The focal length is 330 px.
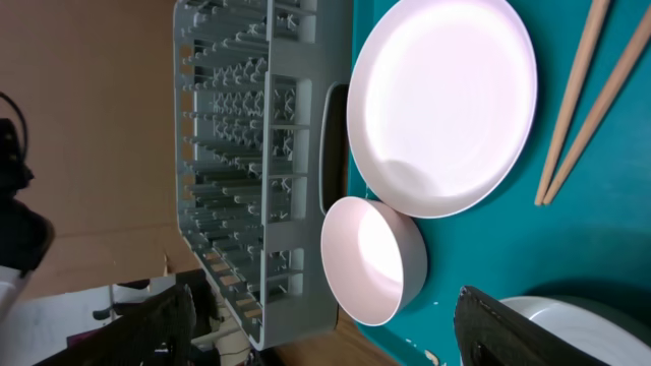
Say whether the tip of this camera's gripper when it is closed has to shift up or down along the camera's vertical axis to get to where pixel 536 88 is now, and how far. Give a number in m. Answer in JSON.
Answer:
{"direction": "up", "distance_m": 0.091}

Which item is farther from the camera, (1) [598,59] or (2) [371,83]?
(2) [371,83]

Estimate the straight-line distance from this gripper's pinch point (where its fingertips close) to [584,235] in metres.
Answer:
0.19

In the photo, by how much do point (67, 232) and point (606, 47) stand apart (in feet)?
3.29

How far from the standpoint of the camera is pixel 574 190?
0.20 metres

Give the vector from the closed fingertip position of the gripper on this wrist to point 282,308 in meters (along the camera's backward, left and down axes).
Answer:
(-0.290, 0.047, 0.114)

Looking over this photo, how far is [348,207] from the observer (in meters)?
0.33

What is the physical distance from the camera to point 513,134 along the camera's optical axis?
22.5 centimetres

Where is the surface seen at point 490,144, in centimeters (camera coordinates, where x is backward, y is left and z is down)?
(-24.1, -12.4, -2.7)

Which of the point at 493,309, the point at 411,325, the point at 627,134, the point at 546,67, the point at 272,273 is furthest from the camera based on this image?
the point at 272,273

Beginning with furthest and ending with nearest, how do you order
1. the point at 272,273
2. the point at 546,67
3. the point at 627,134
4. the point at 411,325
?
the point at 272,273
the point at 411,325
the point at 546,67
the point at 627,134

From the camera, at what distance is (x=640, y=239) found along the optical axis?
17.8 centimetres

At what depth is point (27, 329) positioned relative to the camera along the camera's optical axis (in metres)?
2.44

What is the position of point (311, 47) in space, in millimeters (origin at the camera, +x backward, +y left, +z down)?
(-339, 11, -138)

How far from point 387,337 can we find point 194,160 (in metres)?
0.59

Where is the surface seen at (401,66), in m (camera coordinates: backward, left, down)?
(-0.309, -0.074, -0.108)

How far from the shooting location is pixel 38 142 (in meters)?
0.73

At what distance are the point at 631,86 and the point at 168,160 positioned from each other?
918 millimetres

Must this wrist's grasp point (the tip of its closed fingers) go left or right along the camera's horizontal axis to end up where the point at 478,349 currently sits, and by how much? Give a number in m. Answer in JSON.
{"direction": "right", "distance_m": 0.039}

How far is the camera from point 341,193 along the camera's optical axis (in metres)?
0.40

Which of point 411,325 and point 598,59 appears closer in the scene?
point 598,59

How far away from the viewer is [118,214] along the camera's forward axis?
0.84 m

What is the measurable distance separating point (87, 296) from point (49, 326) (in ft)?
1.02

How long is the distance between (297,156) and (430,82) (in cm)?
15.6

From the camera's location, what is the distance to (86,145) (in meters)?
0.79

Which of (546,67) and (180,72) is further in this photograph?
(180,72)

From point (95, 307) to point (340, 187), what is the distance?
121.80 inches
